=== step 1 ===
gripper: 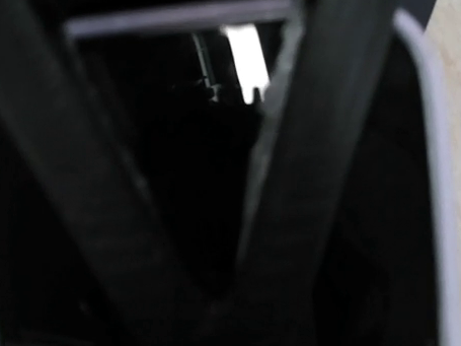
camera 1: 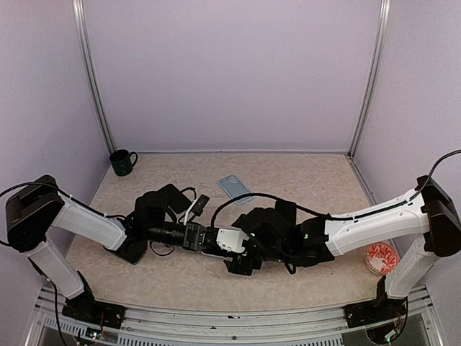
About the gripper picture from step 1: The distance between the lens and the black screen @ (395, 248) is 0.077 m.
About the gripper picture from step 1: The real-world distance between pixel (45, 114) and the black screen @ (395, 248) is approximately 0.054 m.
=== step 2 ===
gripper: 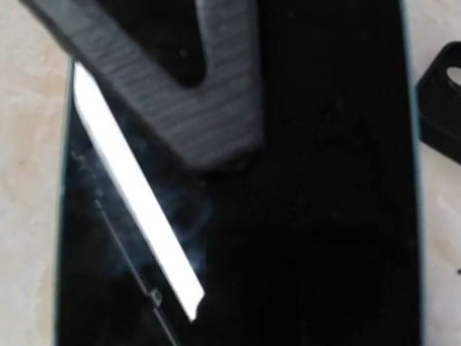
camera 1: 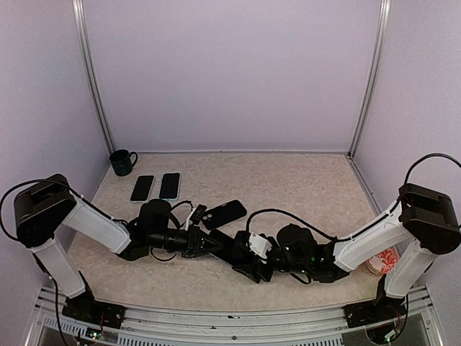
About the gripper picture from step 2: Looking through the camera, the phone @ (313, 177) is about 0.097 m away.
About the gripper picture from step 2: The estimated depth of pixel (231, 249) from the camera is 0.096 m.
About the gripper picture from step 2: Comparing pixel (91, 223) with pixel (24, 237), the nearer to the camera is pixel (91, 223).
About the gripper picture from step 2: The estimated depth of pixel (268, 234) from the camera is 0.096 m.
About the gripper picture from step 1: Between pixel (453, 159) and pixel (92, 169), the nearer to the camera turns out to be pixel (92, 169).
